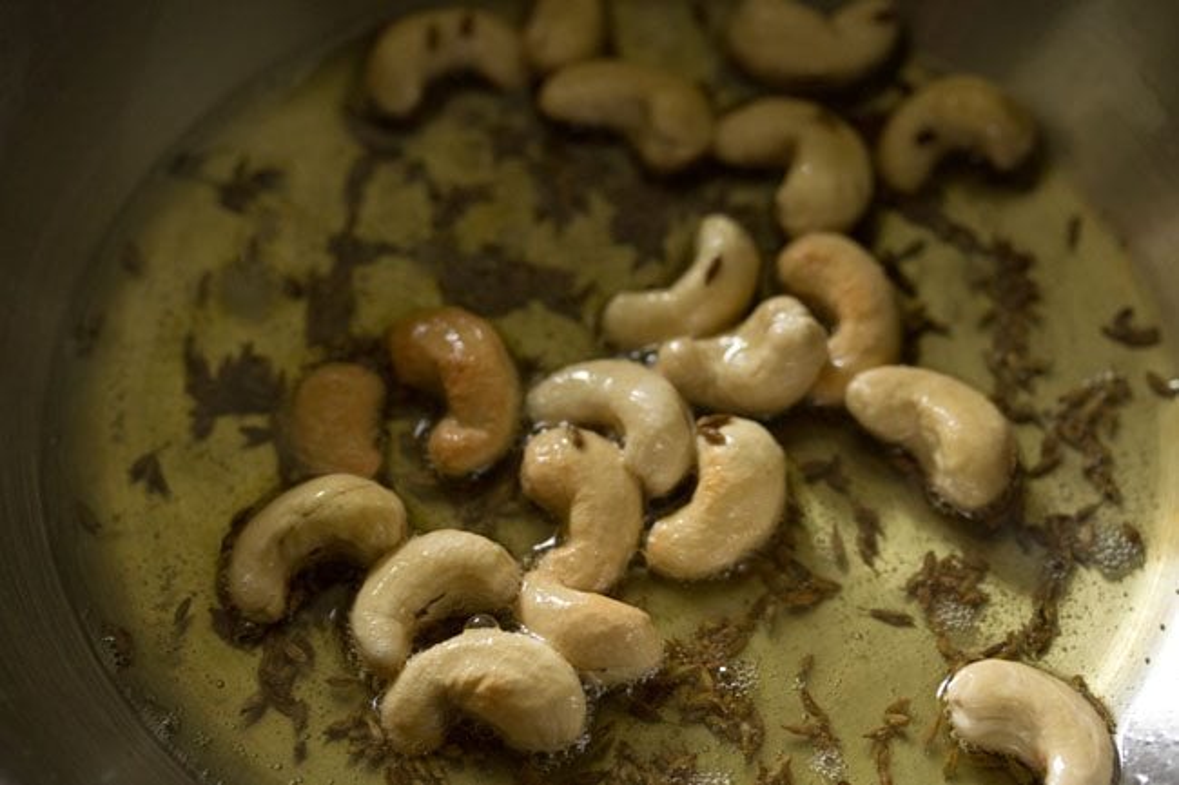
### What size is the cashew nut located at <487, 693> along its longest edge?
A: 0.6 centimetres
B: 0.3 centimetres
C: 1.2 centimetres
D: 2.6 centimetres
D

### Tell me the width of the cashew nut located at <487, 693> in the real world.
A: 1.5 centimetres
B: 2.6 centimetres
A

### How far away from the viewer does the cashew nut located at <487, 693> sit?
A: 13.5 centimetres
B: 59.2 centimetres
C: 28.3 centimetres
D: 6.5 centimetres
C

